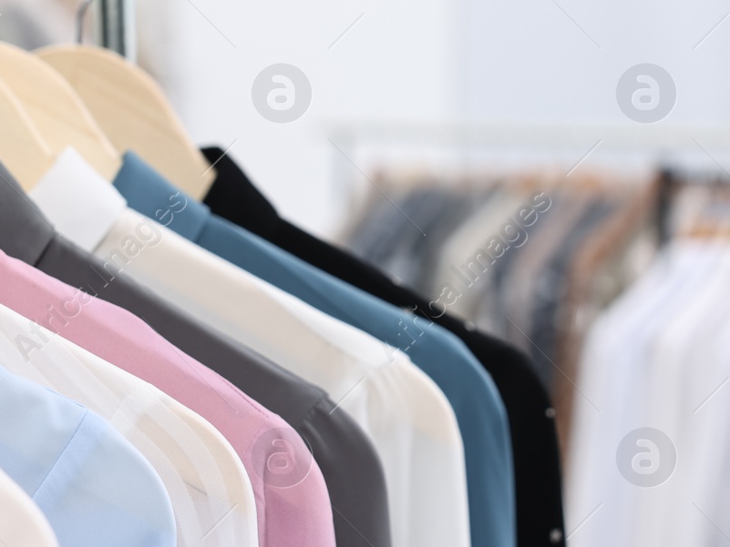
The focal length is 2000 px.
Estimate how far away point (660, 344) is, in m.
1.841
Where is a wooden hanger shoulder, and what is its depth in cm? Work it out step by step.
Location: (133, 113)
Endpoints: (56, 45), (210, 187)
Size in the image = sqrt((210 - 56)^2 + (187 - 45)^2) = 209 px
Physical size: about 12.9 cm
Depth = focal length * physical size / size in the image = 2000 * 12.9 / 209 = 123.4 cm
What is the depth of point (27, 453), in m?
0.909
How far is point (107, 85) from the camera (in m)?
1.247
